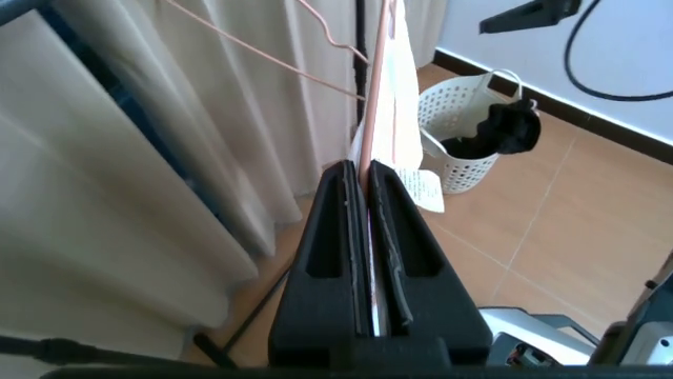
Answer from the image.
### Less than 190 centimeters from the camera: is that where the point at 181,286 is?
Yes

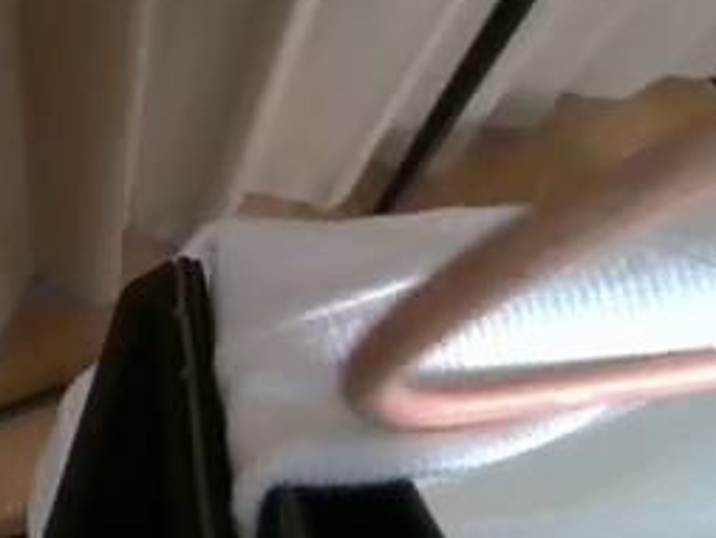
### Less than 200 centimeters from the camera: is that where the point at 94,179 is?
Yes

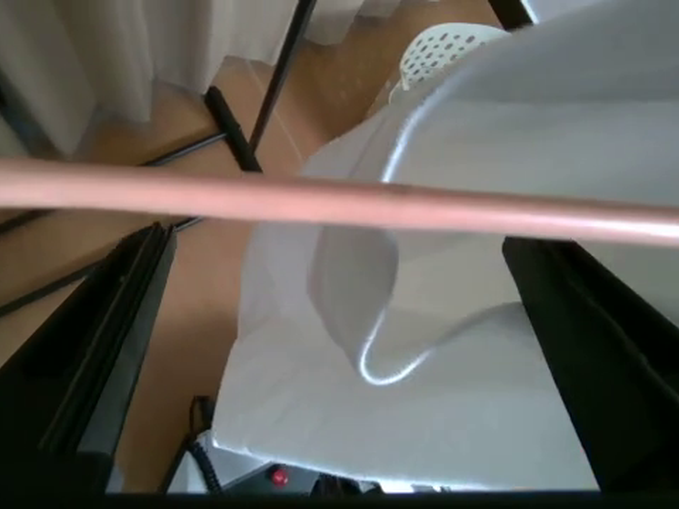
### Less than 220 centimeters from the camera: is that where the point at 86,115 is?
Yes

